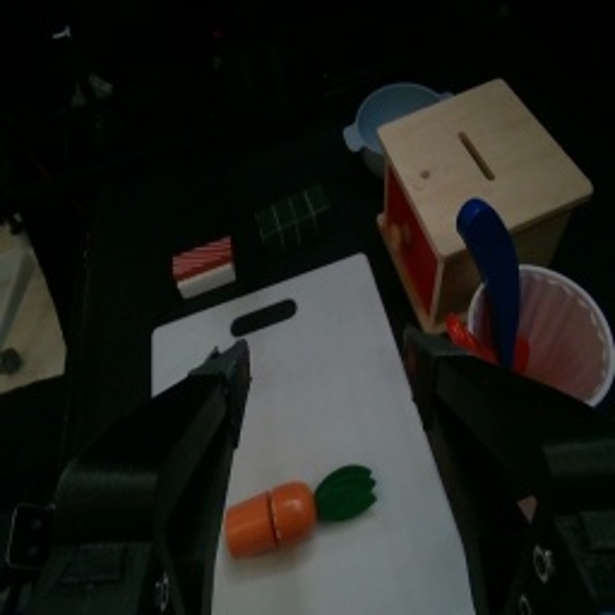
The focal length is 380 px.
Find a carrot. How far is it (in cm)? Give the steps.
Location: (277, 517)
Opposite edges: (225, 540), (372, 479)
Apparent size = √((372 − 225)² + (540 − 479)²) = 159 px
Physical size ≈ 13.3 cm
Distance from the camera = focal length × physical size / apparent size = 380 × 13.3 / 159 = 31.8 cm
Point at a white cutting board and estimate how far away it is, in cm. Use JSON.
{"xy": [301, 385], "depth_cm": 41.2}
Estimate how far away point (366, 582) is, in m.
0.319
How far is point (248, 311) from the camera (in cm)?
46.8
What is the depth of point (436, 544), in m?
0.325
